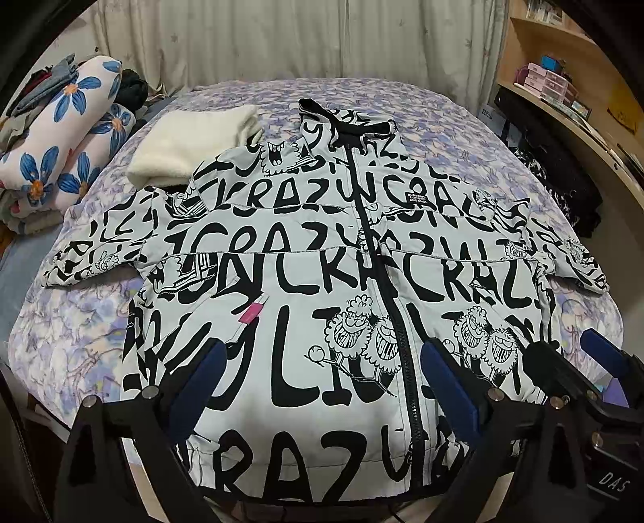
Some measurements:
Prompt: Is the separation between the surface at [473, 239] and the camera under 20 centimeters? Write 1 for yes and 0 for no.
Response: 0

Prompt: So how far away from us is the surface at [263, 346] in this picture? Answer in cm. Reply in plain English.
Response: Roughly 23.4 centimeters.

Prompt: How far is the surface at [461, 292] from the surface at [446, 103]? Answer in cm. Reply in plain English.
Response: Roughly 106.7 centimeters in a straight line.

